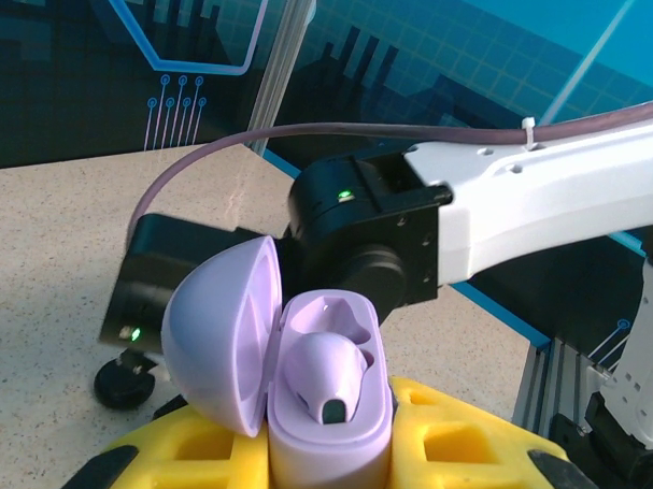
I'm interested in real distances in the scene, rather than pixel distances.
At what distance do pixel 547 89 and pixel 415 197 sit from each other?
608 millimetres

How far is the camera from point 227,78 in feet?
2.612

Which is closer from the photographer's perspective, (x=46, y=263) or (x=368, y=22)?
(x=46, y=263)

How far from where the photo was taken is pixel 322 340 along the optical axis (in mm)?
73

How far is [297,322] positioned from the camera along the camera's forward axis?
0.282 feet

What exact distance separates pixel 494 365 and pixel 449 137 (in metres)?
0.495

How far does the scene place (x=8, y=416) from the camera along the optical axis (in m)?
0.318

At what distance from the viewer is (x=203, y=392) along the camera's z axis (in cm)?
6.6

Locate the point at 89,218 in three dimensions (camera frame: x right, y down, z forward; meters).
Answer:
(-0.304, -0.033, 0.534)

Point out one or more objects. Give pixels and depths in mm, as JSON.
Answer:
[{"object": "charging case", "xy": [330, 436], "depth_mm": 64}]

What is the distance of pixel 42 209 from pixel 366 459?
58.1 centimetres

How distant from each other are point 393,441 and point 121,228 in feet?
1.812

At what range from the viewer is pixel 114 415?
13.76 inches

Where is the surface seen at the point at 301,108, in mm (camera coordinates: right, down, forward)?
(-53, -289, 890)

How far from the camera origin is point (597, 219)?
0.210m

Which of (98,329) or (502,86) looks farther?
(502,86)

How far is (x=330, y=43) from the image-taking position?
32.12 inches

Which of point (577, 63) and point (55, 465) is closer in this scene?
point (55, 465)
